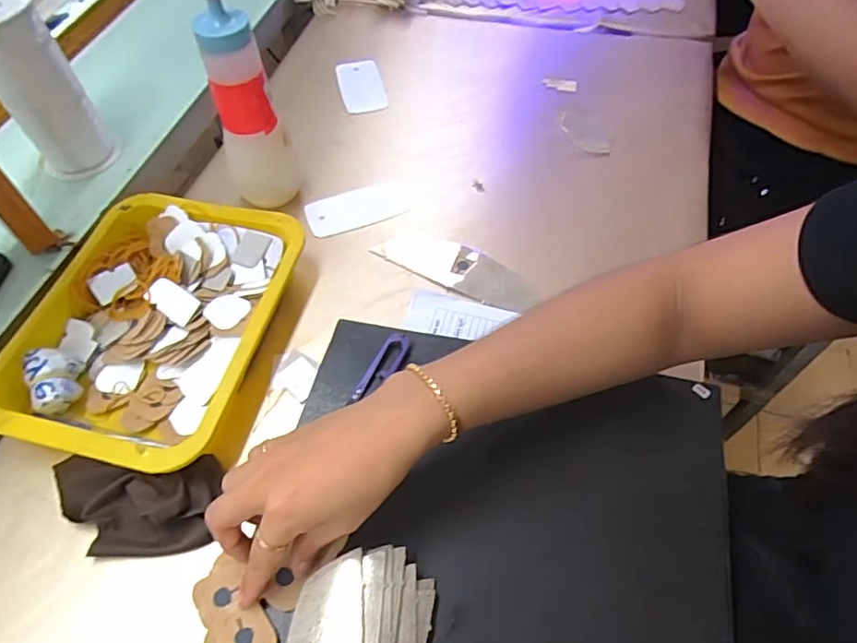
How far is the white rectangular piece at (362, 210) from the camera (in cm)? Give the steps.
Edge pixels: (307, 223), (404, 196)
Actual span ≈ 10.3 cm
Span in the image = √((404 − 307)² + (223 − 196)²) = 101 px
Focal length ≈ 560 px
Depth = focal length × actual span / span in the image = 560 × 10.3 / 101 = 57.1 cm
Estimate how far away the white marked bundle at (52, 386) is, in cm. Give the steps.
Edge pixels: (52, 348), (52, 416)
Actual span ≈ 5.5 cm
Span in the image = 416 − 348 = 68 px
Depth = focal length × actual span / span in the image = 560 × 5.5 / 68 = 45.3 cm
